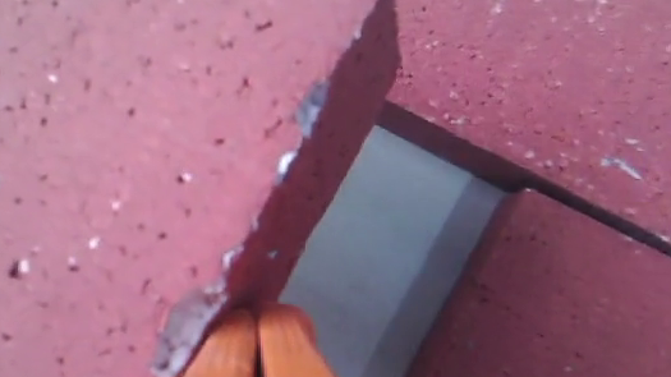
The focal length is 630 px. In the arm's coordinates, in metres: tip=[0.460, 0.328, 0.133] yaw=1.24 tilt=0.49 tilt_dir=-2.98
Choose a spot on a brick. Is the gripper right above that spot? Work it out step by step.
Brick: at (95, 84)
Going straight down, the gripper lands at: (340, 287)
Gap right in the picture ≈ -0.030 m
Gap up in the picture ≈ 0.050 m
Picture right, in the arm's axes = (cos(yaw), sin(yaw)) = (cos(1.24), sin(1.24)) = (0.325, 0.946)
Picture up, in the arm's axes = (-sin(yaw), cos(yaw)) = (-0.946, 0.325)
Move = gap right × picture right + gap up × picture up = -0.030 × (0.325, 0.946) + 0.050 × (-0.946, 0.325) = (-0.057, -0.012) m
Goal = tip + move = (0.460, 0.328) + (-0.057, -0.012) = (0.403, 0.316) m
Length of the move = √((-0.057)² + (-0.012)²) = 0.058 m
Lined up (within 0.02 m)? 0.058 ≥ 0.02, so no
